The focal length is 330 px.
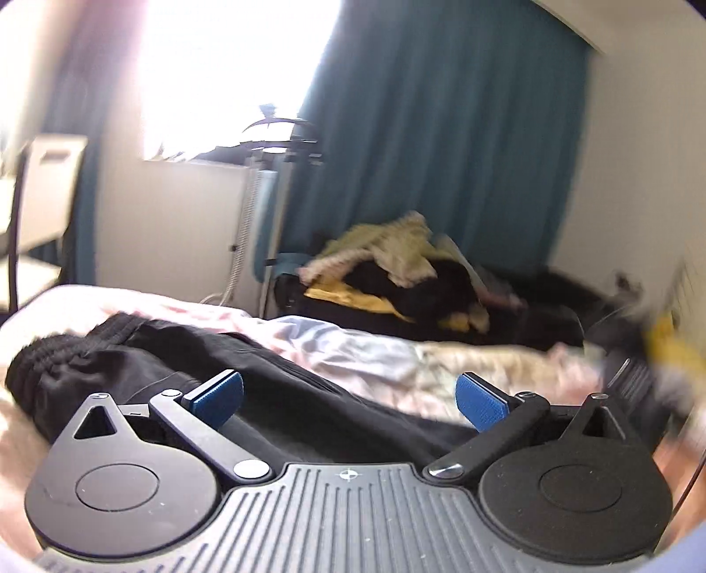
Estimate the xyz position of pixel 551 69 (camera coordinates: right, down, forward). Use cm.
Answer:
(121.9, -136.1, 133.7)

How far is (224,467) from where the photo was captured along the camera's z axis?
0.204ft

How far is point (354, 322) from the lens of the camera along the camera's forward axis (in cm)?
115.1

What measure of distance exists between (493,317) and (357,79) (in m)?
1.25

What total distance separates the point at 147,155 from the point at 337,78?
988 millimetres

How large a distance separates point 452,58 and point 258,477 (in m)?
1.83

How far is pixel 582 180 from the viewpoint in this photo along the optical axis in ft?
5.20

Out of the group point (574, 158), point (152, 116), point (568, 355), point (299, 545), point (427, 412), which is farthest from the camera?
point (574, 158)

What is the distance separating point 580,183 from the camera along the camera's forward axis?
1.61 m

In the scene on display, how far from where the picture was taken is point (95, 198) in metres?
1.30

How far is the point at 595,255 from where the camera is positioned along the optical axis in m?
1.49

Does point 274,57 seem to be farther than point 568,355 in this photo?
Yes

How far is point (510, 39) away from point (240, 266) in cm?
188.8

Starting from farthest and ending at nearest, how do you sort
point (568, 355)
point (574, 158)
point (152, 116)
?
point (574, 158)
point (152, 116)
point (568, 355)

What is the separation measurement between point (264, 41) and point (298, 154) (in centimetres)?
80.9

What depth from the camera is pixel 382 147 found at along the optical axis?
1.44 meters

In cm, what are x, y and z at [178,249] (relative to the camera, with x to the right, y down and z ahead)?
(-83.7, -23.3, 147.1)

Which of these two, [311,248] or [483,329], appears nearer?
[483,329]

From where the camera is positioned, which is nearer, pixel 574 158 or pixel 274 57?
pixel 274 57

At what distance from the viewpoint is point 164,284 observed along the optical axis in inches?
59.93

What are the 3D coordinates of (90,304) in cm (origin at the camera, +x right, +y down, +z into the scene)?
(-37.0, 1.2, 36.7)

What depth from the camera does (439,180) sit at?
1.54m

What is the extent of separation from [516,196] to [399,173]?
0.72 meters
